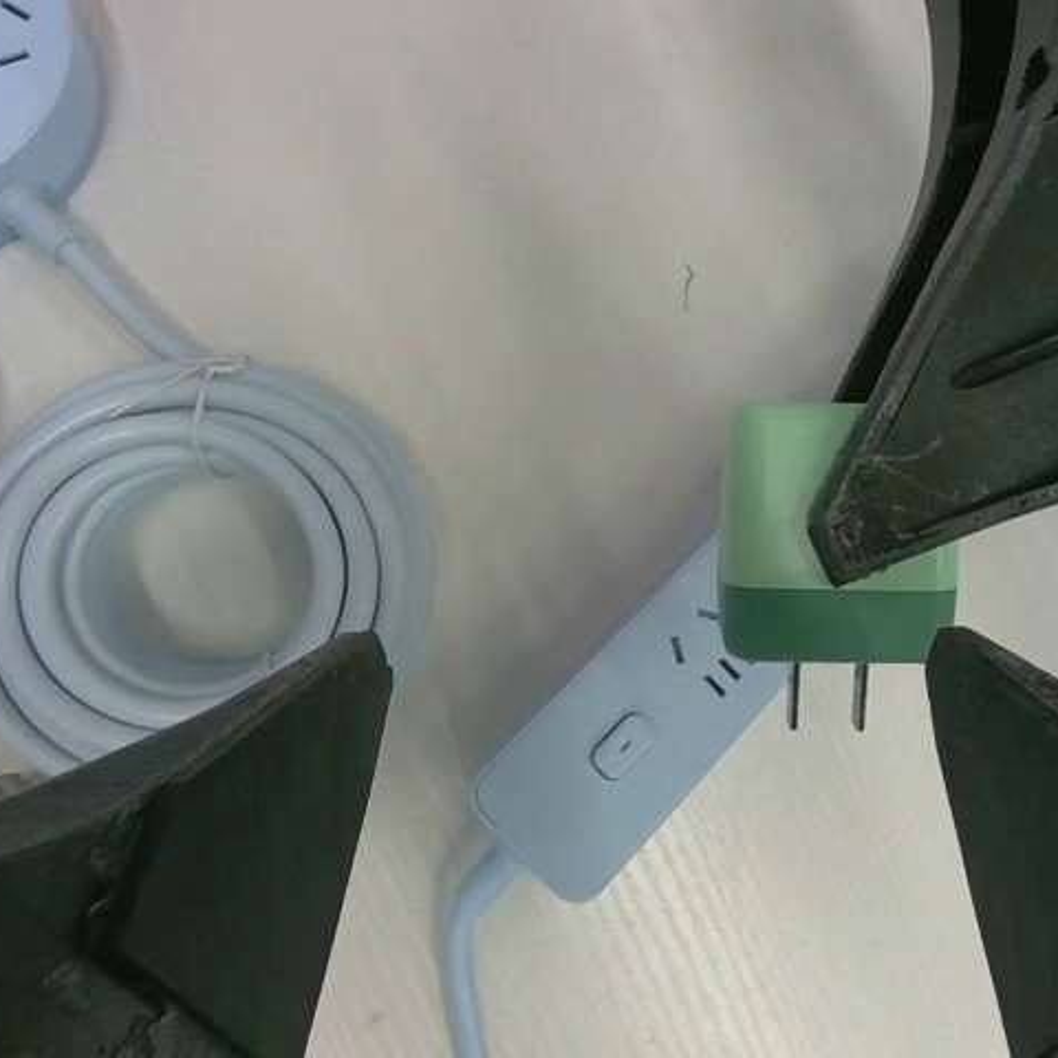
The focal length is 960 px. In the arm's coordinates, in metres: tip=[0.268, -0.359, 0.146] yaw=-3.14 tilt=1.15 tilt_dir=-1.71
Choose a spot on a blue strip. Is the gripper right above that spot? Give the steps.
Blue strip: at (646, 717)
Spot straight below the gripper: (524, 705)
Gap right in the picture ≈ 0.029 m
Gap up in the picture ≈ -0.004 m
Picture right, in the arm's axes = (cos(yaw), sin(yaw)) = (cos(-3.14), sin(-3.14)) = (-1.000, -0.002)
Picture up, in the arm's axes = (-sin(yaw), cos(yaw)) = (0.002, -1.000)
Move = gap right · picture right + gap up · picture up = 0.029 · (-1.000, -0.002) + (-0.004) · (0.002, -1.000) = (-0.029, 0.004) m
Goal = tip + move = (0.268, -0.359) + (-0.029, 0.004) = (0.239, -0.355) m
Length of the move = √((-0.029)² + 0.004²) = 0.029 m
Lined up (within 0.02 m)? 0.029 ≥ 0.02, so no
